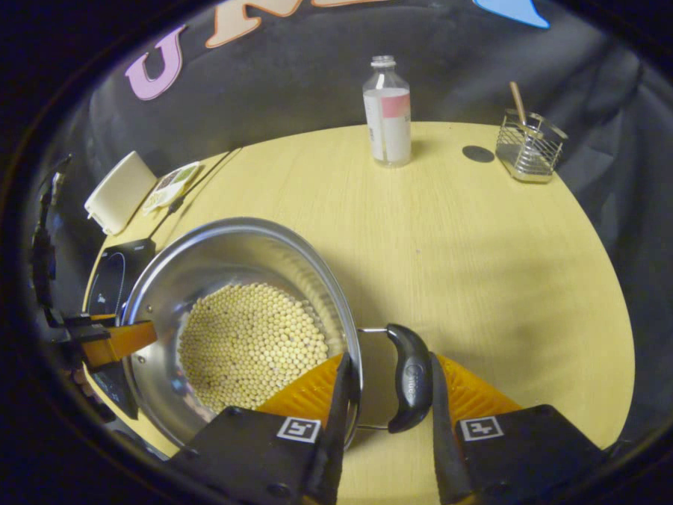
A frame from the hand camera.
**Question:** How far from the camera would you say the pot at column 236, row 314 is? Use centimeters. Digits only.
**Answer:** 23.5

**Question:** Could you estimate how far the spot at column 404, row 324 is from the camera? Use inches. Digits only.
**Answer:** 7.8

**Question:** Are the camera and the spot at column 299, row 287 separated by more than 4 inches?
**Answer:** yes

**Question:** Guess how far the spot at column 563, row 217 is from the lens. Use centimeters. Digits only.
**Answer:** 22.0

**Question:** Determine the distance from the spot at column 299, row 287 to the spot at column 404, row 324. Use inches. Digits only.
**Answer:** 4.0

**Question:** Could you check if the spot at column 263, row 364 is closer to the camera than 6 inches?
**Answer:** no

